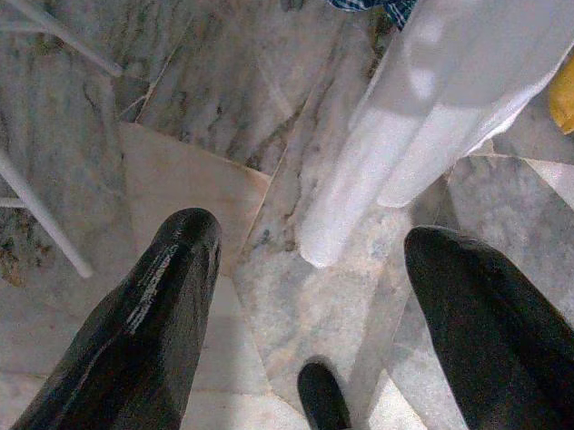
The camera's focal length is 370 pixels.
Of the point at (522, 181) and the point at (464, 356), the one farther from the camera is the point at (522, 181).
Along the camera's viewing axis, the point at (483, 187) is 658 millimeters out.
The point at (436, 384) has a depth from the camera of 605 millimeters.
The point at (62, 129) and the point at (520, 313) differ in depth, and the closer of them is the point at (520, 313).
